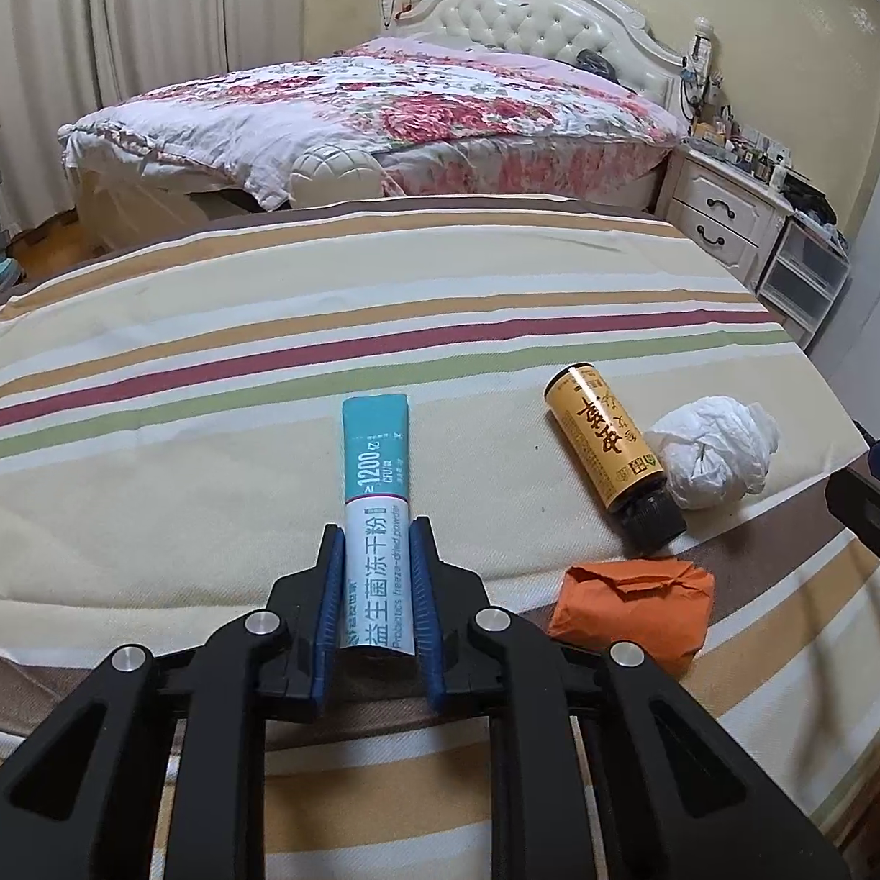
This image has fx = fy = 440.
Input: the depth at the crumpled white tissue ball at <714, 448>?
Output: 11.6 centimetres
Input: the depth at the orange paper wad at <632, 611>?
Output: 10.0 centimetres
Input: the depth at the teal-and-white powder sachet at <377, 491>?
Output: 12.5 centimetres
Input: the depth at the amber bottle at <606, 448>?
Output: 12.9 centimetres
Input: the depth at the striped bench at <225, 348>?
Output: 18.4 centimetres
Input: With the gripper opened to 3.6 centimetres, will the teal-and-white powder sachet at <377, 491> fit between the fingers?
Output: Yes
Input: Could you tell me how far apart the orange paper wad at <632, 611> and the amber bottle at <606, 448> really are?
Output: 5.3 centimetres
